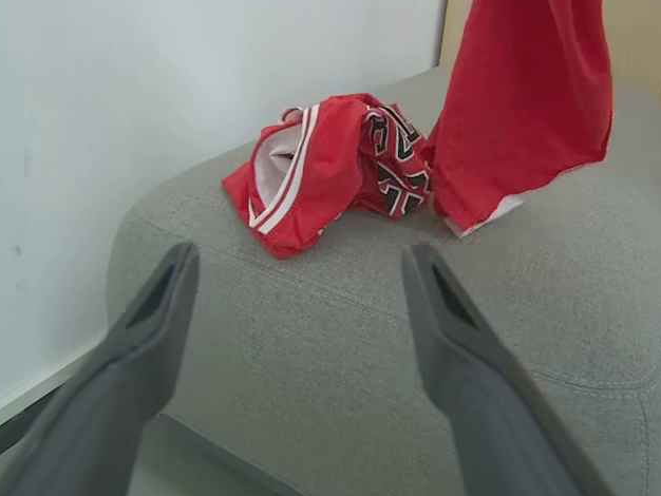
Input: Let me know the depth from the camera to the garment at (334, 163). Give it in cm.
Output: It's roughly 42.2cm from the lens.
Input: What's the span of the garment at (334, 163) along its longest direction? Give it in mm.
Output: Looks like 184mm.
